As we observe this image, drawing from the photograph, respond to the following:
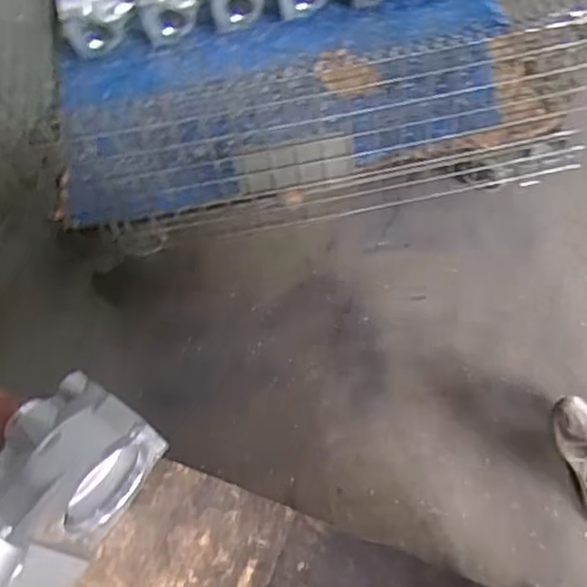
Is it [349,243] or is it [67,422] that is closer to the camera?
[67,422]

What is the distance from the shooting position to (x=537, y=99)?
1.33 meters

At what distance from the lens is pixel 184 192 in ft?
4.59

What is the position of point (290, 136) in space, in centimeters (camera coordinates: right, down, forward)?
(-0.4, -30.5, 129.0)

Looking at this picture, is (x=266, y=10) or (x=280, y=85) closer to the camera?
(x=280, y=85)

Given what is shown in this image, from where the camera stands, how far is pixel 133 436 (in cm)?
81.3

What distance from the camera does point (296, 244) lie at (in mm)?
1567

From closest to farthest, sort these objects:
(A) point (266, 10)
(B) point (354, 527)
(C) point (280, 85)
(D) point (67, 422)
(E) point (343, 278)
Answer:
1. (D) point (67, 422)
2. (C) point (280, 85)
3. (B) point (354, 527)
4. (E) point (343, 278)
5. (A) point (266, 10)

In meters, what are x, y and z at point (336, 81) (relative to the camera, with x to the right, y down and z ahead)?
(0.080, -0.391, 1.216)

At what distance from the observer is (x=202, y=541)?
0.86m

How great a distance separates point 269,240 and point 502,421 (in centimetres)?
67.0

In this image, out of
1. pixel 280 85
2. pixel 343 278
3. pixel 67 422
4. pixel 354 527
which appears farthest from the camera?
pixel 343 278

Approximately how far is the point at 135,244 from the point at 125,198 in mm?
142

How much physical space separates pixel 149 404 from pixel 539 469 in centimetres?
88.3

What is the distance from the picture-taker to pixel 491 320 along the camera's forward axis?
1506 mm

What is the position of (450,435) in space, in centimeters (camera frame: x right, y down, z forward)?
(34.4, 31.0, 143.0)

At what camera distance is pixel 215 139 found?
129.6 centimetres

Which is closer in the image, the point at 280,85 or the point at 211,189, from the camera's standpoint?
the point at 280,85

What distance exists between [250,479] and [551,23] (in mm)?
1089

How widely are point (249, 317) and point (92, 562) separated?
80.1cm

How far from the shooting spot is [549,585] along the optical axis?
133.5 cm

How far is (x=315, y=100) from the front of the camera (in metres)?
1.25

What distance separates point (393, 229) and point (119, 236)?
616 millimetres
